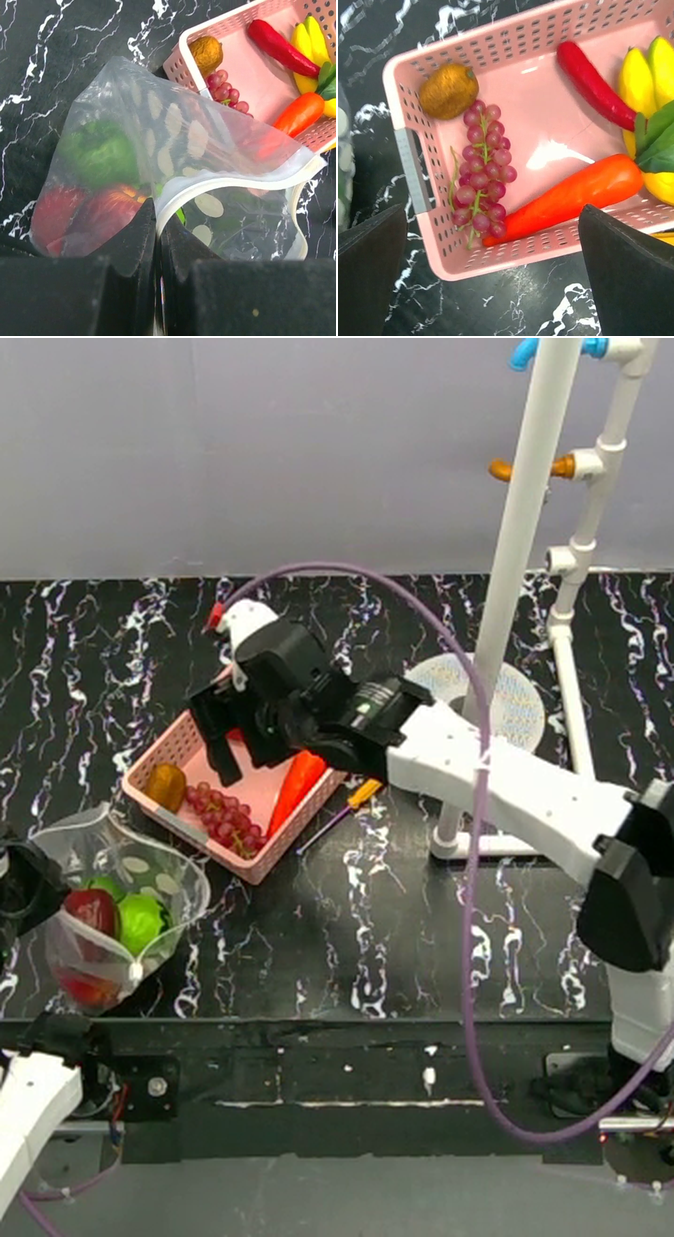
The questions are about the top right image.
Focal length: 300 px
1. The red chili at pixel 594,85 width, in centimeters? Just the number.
2.4
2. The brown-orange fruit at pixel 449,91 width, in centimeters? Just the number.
6.4
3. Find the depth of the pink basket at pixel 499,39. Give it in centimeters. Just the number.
28.4
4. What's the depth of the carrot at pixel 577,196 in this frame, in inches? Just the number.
11.5
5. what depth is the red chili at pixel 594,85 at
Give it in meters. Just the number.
0.291
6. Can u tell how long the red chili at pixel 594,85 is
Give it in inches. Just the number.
4.5
